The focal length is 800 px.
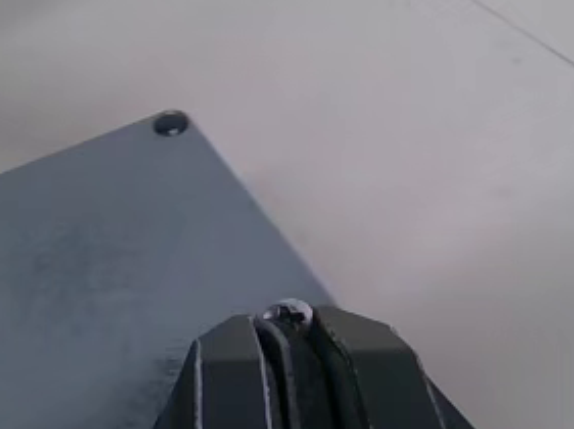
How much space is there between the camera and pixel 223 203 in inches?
5.64

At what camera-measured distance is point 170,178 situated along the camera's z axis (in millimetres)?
148

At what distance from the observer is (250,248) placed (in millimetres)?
135

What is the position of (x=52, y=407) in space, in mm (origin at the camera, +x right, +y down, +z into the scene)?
(-34, 28, 112)

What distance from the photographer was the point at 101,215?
5.53 inches

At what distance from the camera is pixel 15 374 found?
116mm

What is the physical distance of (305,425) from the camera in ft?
0.238

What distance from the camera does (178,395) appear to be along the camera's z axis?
0.270ft

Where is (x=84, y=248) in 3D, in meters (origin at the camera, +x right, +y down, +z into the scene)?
(-0.034, 0.006, 0.135)

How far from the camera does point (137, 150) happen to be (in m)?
0.155

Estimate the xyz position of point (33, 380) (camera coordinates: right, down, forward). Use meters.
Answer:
(-0.037, 0.024, 0.115)

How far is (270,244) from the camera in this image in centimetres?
13.6
